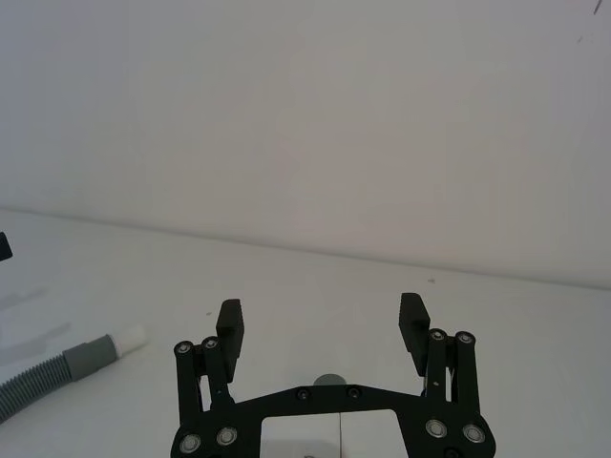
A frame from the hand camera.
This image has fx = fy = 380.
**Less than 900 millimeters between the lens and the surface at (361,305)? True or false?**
True

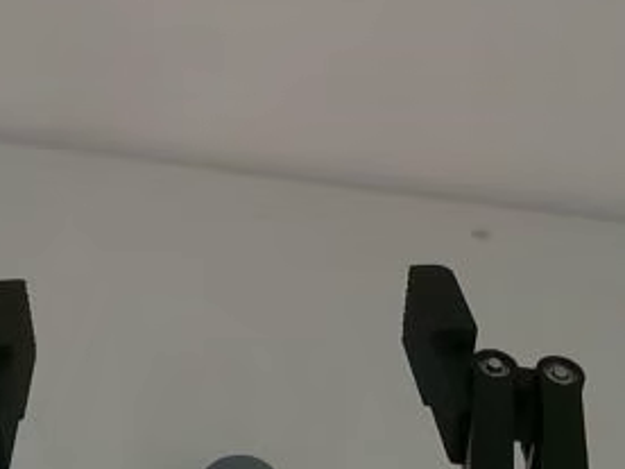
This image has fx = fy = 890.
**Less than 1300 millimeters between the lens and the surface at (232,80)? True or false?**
True

